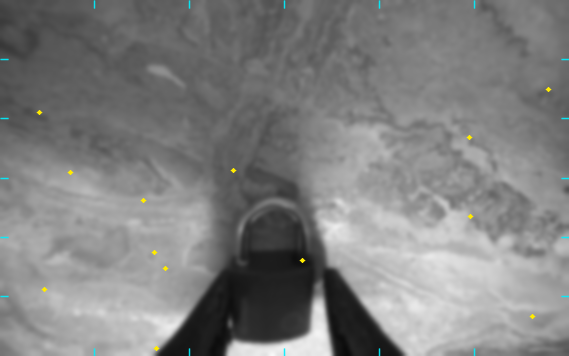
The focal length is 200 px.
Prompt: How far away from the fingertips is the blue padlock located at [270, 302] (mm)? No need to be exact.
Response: 12

